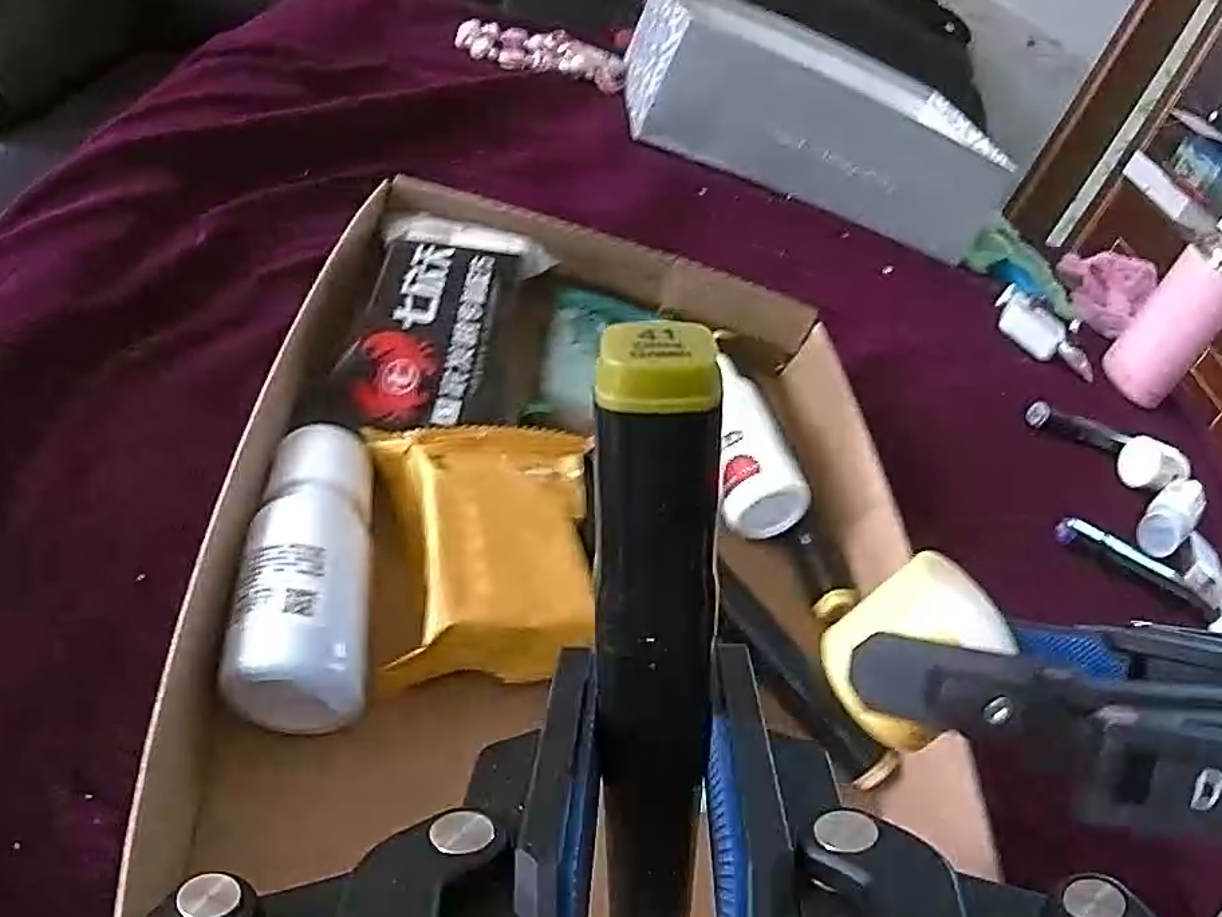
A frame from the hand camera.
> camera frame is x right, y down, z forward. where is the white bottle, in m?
-0.074, 0.027, 0.164
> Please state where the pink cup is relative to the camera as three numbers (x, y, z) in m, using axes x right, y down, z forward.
0.428, -0.115, 0.554
